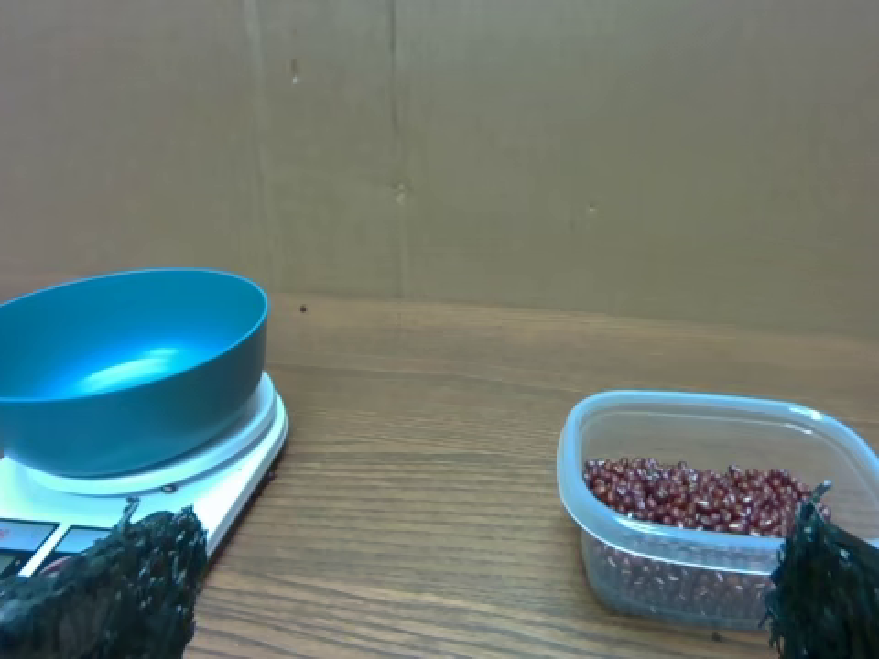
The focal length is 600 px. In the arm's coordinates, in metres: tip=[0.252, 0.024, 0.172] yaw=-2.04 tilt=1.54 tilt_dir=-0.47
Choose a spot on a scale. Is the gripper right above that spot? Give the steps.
Scale: pixel (22, 518)
Spot straight below the gripper: below the picture
Offset right in the picture: about -0.244 m
Offset up in the picture: about 0.162 m
Picture right, in the arm's axes = (cos(yaw), sin(yaw)) = (cos(-2.04), sin(-2.04)) = (-0.452, -0.892)
Picture up, in the arm's axes = (-sin(yaw), cos(yaw)) = (0.892, -0.452)
Move = offset right * picture right + offset up * picture up = -0.244 * (-0.452, -0.892) + 0.162 * (0.892, -0.452) = (0.255, 0.144) m
New position = tip + move = (0.252, 0.024) + (0.255, 0.144) = (0.507, 0.168) m
Length of the move = sqrt(0.255^2 + 0.144^2) = 0.293 m
Lined up (within 0.02 m)? 0.293 >= 0.02, so no
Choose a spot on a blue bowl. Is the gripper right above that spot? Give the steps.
Blue bowl: pixel (101, 372)
Spot straight below the gripper: below the picture
Offset right in the picture: about -0.261 m
Offset up in the picture: about 0.270 m
Picture right, in the arm's axes = (cos(yaw), sin(yaw)) = (cos(-2.04), sin(-2.04)) = (-0.452, -0.892)
Picture up, in the arm's axes = (-sin(yaw), cos(yaw)) = (0.892, -0.452)
Move = offset right * picture right + offset up * picture up = -0.261 * (-0.452, -0.892) + 0.270 * (0.892, -0.452) = (0.359, 0.111) m
New position = tip + move = (0.252, 0.024) + (0.359, 0.111) = (0.611, 0.135) m
Length of the move = sqrt(0.359^2 + 0.111^2) = 0.376 m
Lined up (within 0.02 m)? 0.376 >= 0.02, so no
